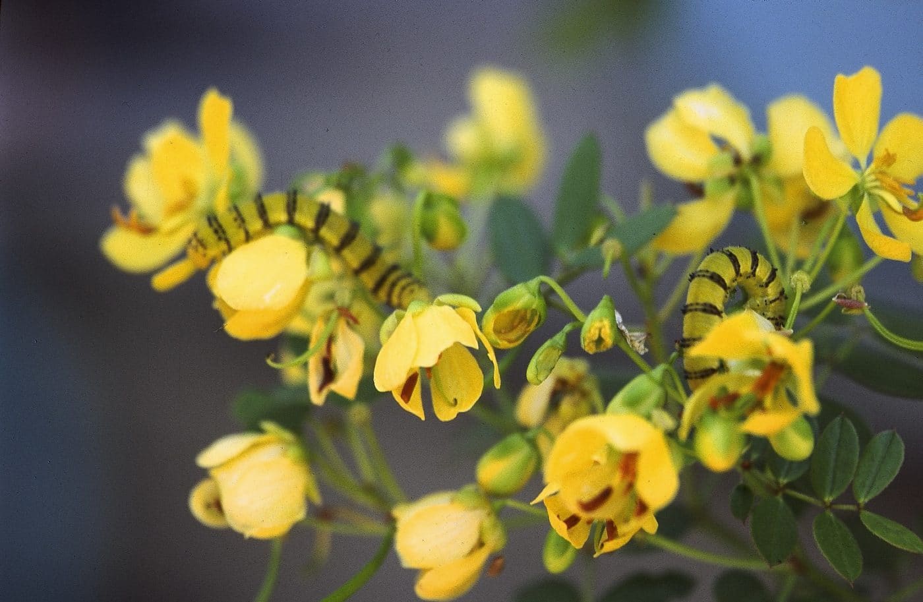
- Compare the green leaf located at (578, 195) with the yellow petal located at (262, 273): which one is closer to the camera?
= yellow petal
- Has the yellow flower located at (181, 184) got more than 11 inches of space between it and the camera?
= No
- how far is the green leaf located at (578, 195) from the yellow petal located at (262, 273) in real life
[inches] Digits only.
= 2.6
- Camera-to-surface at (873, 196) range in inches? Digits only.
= 7.1
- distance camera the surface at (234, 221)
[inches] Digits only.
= 7.6
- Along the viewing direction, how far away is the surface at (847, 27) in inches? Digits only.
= 9.8
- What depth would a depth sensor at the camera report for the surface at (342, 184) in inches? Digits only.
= 8.2
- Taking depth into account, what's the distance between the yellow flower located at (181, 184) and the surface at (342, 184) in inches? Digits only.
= 1.3
